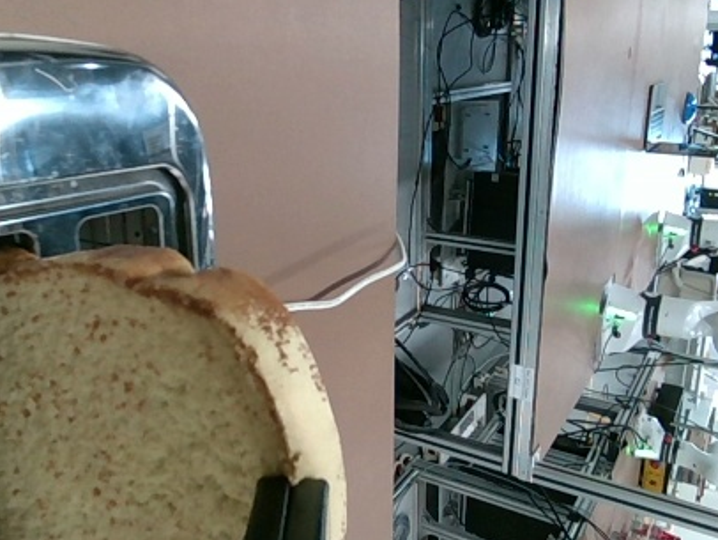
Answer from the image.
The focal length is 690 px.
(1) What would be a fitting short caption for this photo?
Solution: Gripper holding bread beside a shiny toaster
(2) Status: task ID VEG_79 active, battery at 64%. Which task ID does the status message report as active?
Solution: The active task ID is VEG_79.
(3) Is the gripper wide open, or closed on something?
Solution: Closed on something
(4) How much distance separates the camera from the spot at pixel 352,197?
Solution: approx. 70.7 cm
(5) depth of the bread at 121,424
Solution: approx. 17.2 cm
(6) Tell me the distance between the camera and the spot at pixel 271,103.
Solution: approx. 57.5 cm
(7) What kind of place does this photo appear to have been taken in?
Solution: A robotics lab or workshop
